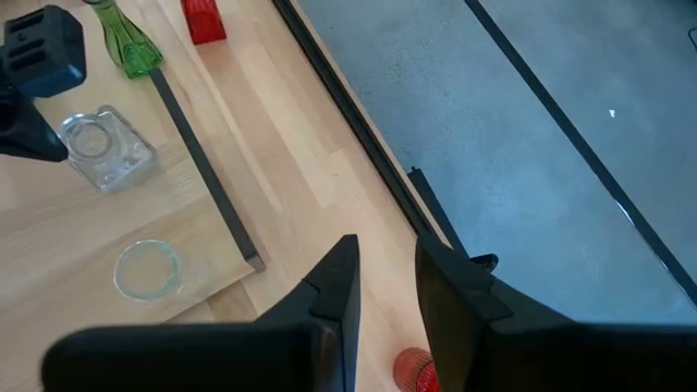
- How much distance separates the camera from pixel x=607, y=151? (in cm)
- 167.6cm
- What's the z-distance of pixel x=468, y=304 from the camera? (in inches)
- 2.6in
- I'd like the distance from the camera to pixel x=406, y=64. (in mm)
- 1627mm
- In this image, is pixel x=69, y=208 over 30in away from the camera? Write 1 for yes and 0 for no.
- 0
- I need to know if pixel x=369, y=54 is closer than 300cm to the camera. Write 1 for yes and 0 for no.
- 1
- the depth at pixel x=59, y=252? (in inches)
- 15.5in
